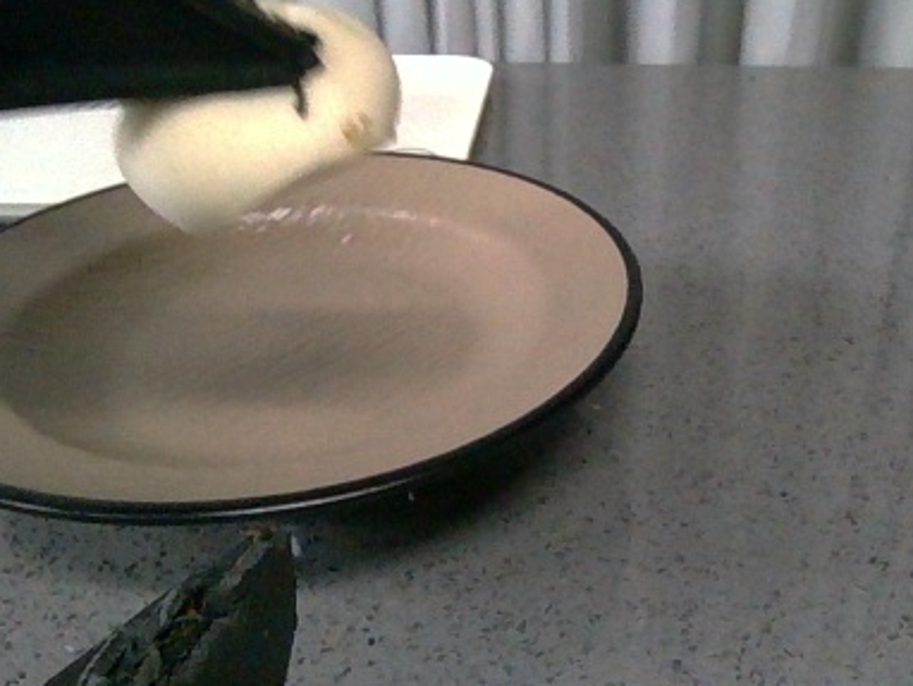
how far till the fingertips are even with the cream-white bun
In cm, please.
11.6

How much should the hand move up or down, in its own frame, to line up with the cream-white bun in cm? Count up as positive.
0.4

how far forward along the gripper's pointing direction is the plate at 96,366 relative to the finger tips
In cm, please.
17.7

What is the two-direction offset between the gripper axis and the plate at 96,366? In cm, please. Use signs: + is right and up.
[-16.1, -8.5]

